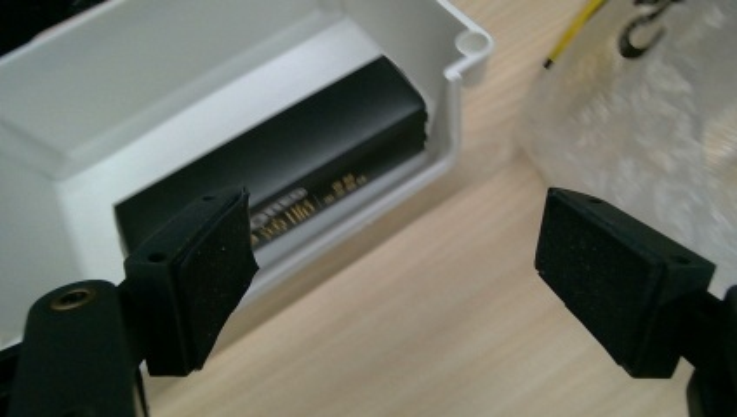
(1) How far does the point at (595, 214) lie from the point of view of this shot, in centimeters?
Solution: 8.4cm.
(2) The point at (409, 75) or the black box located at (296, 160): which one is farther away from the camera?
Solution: The point at (409, 75) is the farther one.
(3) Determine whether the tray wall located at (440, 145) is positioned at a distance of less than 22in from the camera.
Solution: Yes
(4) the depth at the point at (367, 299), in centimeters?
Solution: 23.0cm, roughly.
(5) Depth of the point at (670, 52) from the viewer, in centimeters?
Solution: 27.6cm.
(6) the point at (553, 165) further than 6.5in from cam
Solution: Yes
